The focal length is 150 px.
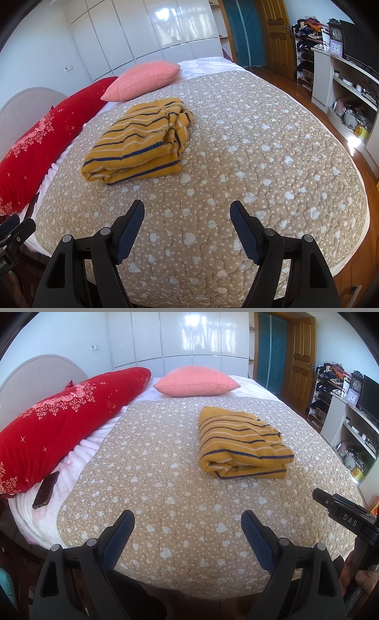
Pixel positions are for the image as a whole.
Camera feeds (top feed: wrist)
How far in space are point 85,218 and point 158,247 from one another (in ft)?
0.565

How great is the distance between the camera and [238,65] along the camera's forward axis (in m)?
2.424

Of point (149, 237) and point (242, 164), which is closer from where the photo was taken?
point (149, 237)

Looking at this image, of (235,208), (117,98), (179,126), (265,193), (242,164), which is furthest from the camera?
(117,98)

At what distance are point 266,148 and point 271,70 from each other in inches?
121.15

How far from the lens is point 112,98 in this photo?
61.4cm

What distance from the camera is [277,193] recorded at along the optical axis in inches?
6.57

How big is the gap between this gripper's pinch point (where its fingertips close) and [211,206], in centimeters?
6.5

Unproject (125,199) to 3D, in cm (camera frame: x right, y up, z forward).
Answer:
(-10.7, -6.2, 22.9)

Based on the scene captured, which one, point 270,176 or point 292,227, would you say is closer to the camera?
point 292,227

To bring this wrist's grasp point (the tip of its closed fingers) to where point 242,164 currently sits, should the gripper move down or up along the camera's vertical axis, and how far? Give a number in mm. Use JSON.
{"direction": "up", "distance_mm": 35}

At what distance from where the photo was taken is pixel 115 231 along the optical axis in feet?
0.240

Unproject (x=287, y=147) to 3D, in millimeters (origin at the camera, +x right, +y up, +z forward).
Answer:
(177, 28, 210)

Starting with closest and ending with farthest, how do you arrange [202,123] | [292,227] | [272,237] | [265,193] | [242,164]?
[272,237]
[292,227]
[265,193]
[242,164]
[202,123]

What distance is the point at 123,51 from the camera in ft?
5.001

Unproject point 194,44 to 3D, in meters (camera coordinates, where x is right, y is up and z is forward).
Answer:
(0.107, 1.665, 1.555)

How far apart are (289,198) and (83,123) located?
0.904m

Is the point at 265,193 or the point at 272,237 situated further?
the point at 265,193

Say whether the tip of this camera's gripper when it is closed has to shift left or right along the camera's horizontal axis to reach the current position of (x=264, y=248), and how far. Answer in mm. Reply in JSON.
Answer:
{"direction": "right", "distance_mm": 40}

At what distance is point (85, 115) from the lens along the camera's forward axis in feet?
2.125

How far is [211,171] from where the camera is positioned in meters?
0.223

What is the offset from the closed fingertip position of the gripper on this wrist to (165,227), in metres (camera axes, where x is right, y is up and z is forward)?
(-0.031, -0.051, 0.054)

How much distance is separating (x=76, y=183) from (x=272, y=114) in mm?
523

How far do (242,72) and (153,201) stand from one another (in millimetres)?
676

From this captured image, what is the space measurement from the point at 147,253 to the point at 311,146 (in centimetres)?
32.1

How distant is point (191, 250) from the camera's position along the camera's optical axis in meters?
0.154

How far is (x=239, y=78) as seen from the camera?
19.04 inches
